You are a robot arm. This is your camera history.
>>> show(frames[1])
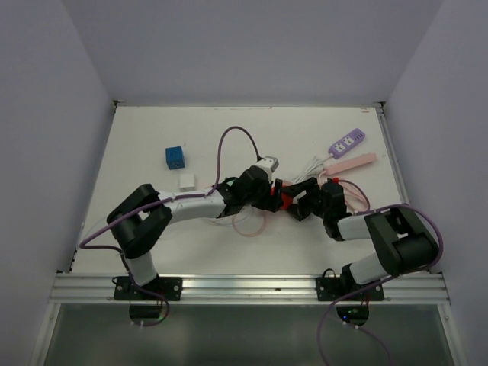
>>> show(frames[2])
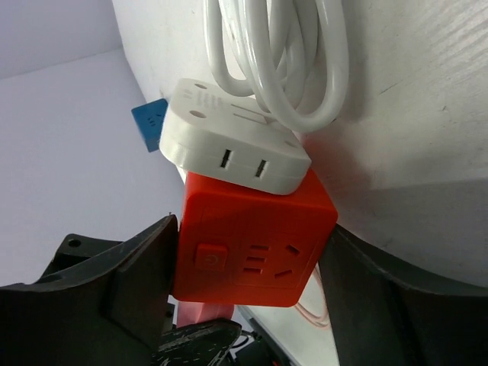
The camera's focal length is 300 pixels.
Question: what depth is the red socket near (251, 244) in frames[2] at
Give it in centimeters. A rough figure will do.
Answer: ~12 cm

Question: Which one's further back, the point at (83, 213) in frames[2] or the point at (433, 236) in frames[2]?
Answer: the point at (83, 213) in frames[2]

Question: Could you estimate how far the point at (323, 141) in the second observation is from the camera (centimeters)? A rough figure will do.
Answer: ~14 cm

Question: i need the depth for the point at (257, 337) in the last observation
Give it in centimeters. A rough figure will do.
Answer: ~56 cm

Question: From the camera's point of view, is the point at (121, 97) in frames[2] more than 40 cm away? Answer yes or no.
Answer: yes

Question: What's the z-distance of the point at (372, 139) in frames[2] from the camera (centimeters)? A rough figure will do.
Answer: ~11 cm

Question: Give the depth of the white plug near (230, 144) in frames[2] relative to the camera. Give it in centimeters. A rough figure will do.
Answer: ~10 cm

